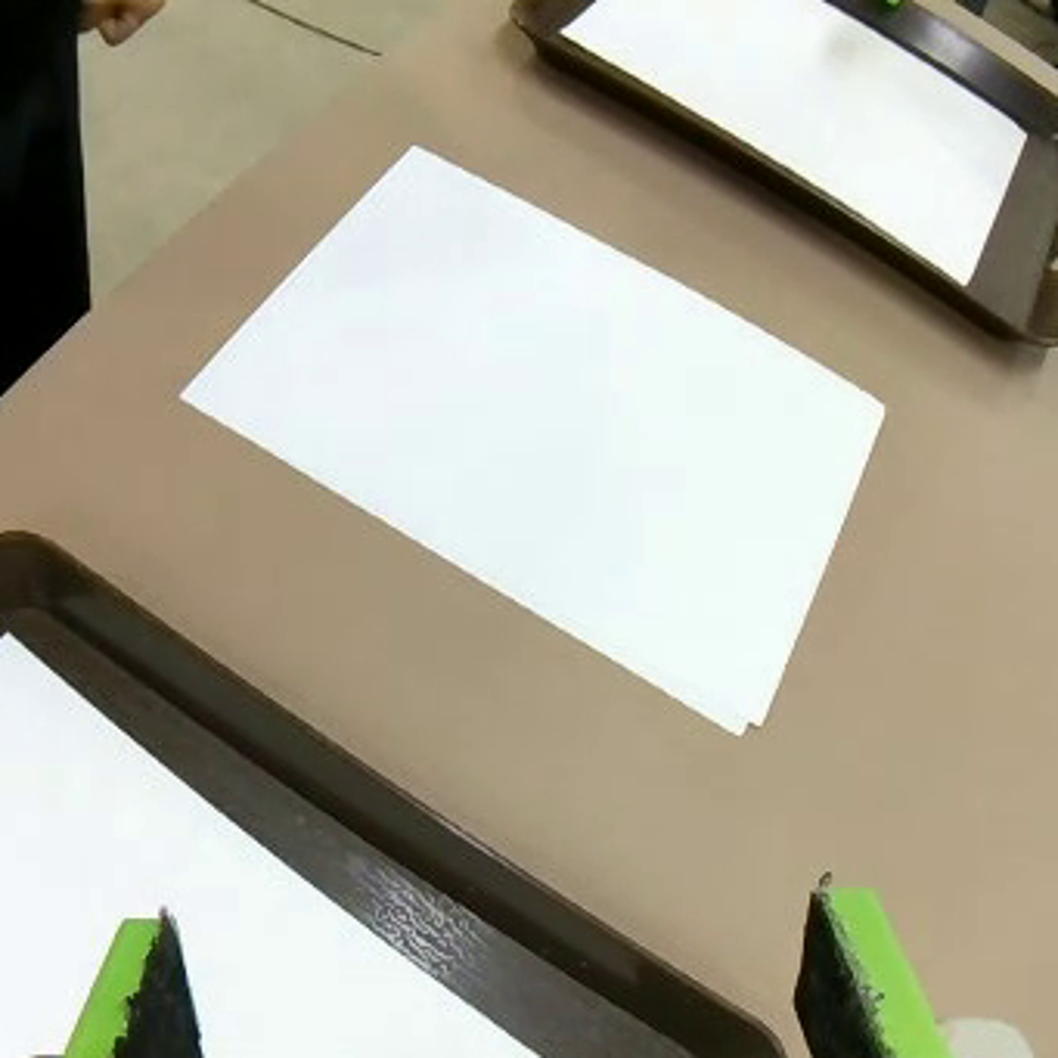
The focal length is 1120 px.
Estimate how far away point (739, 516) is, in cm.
52.4
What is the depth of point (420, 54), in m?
0.630
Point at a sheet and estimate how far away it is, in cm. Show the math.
Location: (504, 386)
Edge pixels: (303, 263), (821, 576)
Apparent span = √((821 − 303)² + (576 − 263)²) = 605 px
Actual span ≈ 29.8 cm
Distance from the camera = focal length × actual span ÷ apparent span = 1120 × 29.8 ÷ 605 = 55.2 cm
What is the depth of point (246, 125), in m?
1.797
